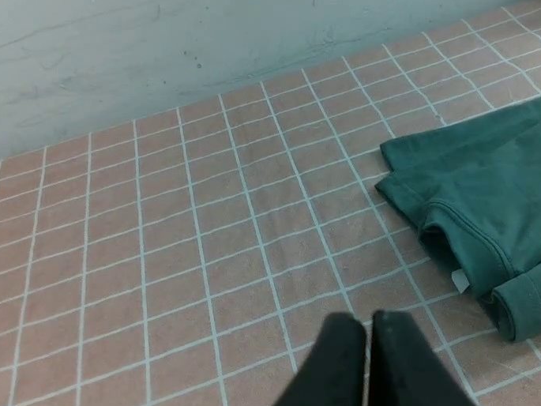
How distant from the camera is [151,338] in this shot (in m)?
0.534

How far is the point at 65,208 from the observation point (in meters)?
0.706

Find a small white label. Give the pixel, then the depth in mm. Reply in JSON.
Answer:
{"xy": [460, 280], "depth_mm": 463}

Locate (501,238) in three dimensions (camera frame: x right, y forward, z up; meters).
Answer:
(0.151, 0.455, -0.023)

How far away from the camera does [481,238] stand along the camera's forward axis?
0.453 metres

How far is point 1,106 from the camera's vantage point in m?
0.804

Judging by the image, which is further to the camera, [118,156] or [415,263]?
[118,156]

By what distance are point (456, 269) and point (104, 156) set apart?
0.427 meters

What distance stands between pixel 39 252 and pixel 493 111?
42.6cm

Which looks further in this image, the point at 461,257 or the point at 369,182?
the point at 369,182

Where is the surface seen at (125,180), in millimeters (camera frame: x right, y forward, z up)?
(-141, 720, 22)

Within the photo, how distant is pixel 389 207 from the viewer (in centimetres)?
57.3

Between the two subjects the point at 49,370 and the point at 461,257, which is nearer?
the point at 461,257

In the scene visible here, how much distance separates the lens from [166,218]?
64.9 centimetres

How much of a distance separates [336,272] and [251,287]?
0.066 m

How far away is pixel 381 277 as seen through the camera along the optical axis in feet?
1.682

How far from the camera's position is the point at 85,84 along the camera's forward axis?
2.639 feet

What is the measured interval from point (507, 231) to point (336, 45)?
42.0cm
